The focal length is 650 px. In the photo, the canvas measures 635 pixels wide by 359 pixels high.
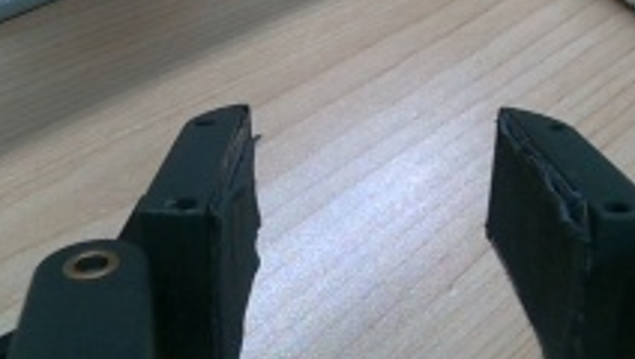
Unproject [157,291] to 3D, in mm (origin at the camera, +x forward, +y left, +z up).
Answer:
(83, 20, -14)

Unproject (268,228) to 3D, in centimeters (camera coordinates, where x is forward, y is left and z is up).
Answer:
(17.6, 1.3, -1.3)

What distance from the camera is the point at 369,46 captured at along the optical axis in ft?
0.71

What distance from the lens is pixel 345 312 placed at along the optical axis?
167mm

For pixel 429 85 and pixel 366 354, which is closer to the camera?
pixel 366 354

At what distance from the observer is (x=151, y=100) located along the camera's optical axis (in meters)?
0.19

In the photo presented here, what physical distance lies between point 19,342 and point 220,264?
0.03 m

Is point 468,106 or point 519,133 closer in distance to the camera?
point 519,133

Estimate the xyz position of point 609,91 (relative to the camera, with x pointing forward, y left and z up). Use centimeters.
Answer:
(22.1, -10.1, 3.1)

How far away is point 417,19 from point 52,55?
12.0cm

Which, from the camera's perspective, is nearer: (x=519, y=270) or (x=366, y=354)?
(x=519, y=270)

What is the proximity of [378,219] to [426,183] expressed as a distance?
0.02m

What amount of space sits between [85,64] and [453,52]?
0.12 metres

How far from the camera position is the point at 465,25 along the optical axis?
8.95 inches

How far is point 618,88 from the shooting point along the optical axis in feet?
0.73

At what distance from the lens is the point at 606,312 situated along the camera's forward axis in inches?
3.18

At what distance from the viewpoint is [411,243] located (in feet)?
0.59

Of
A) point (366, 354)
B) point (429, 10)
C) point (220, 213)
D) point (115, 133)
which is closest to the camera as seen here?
point (220, 213)

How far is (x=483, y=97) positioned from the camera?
21.2 cm

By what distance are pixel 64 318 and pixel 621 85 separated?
20.9cm

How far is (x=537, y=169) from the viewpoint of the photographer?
93 millimetres

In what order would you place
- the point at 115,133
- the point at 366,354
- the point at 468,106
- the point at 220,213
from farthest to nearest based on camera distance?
the point at 468,106 > the point at 115,133 > the point at 366,354 > the point at 220,213

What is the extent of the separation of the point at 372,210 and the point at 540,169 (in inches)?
3.69
